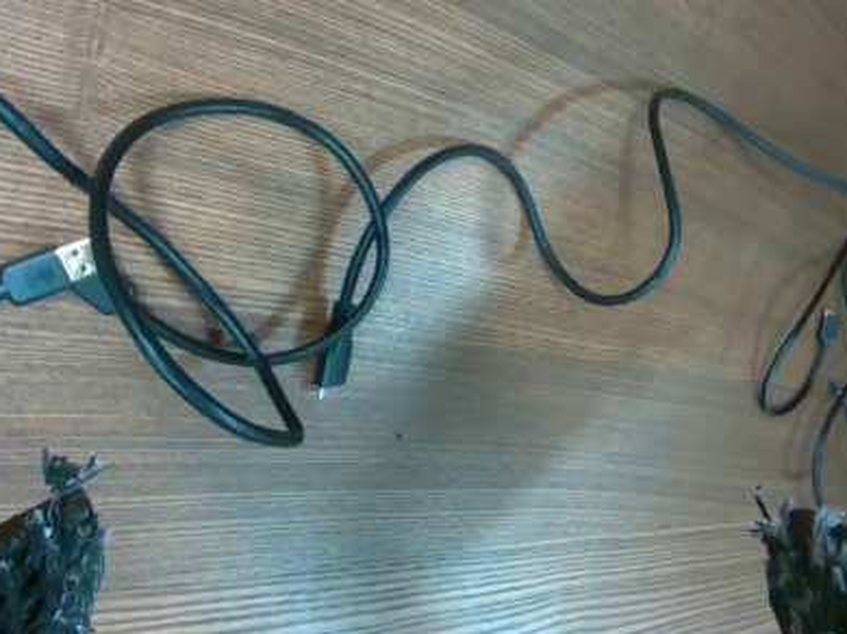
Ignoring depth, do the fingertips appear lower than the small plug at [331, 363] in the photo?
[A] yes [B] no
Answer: [A]
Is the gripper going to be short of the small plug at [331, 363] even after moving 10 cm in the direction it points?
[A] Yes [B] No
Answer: [A]
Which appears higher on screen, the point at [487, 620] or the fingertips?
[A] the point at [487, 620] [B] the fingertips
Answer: [B]
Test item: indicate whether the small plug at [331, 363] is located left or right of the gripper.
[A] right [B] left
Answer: [B]
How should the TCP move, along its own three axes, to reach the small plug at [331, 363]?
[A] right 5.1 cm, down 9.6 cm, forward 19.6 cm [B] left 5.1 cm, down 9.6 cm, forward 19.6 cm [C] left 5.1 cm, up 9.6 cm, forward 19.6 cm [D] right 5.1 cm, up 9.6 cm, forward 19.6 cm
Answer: [B]
